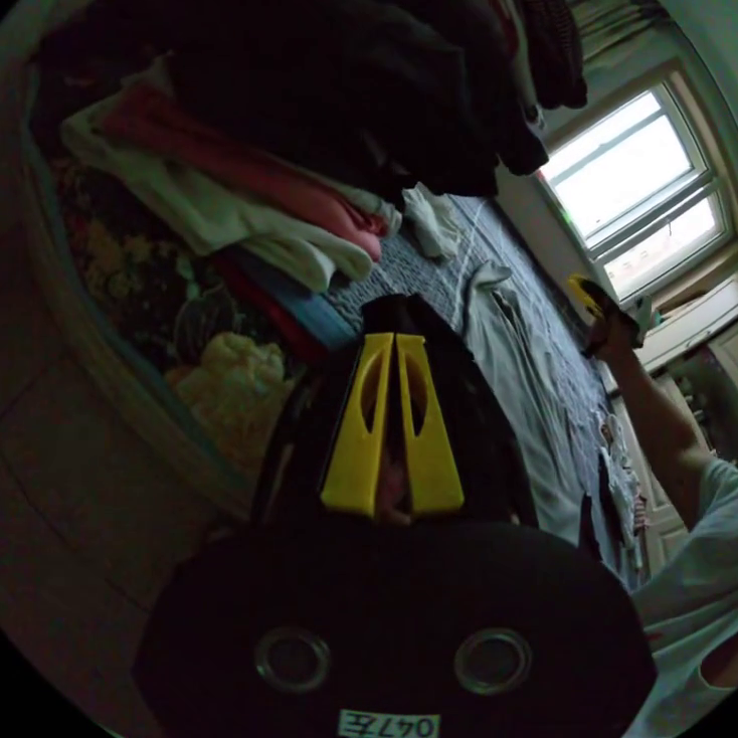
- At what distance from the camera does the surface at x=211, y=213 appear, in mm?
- 183 mm.
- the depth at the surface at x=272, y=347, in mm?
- 227 mm.
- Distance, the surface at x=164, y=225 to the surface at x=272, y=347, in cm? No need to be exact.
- 14 cm.
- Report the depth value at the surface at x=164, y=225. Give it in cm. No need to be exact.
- 18 cm.
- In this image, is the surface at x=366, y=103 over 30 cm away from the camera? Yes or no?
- No.
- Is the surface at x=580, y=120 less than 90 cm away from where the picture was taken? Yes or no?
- No.
